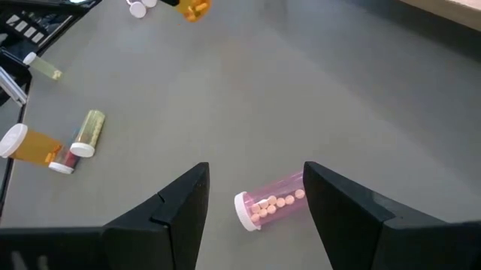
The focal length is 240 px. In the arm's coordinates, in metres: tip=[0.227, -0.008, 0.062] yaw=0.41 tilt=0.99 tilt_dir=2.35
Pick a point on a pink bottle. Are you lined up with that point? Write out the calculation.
Pink bottle: pixel (268, 202)
Going straight down, the gripper lands at: (311, 212)
Gap right in the image ≈ -0.024 m
Gap up in the image ≈ 0.006 m
Image right, in the arm's axes = (cos(yaw), sin(yaw)) = (cos(0.41), sin(0.41)) = (0.917, 0.399)
Image up, in the arm's axes = (-sin(yaw), cos(yaw)) = (-0.399, 0.917)
Move = gap right × image right + gap up × image up = -0.024 × (0.917, 0.399) + 0.006 × (-0.399, 0.917) = (-0.024, -0.004) m
Target = tip + move = (0.227, -0.008) + (-0.024, -0.004) = (0.203, -0.012) m
Length of the move = √((-0.024)² + (-0.004)²) = 0.024 m
Lined up (within 0.02 m)? 0.024 ≥ 0.02, so no
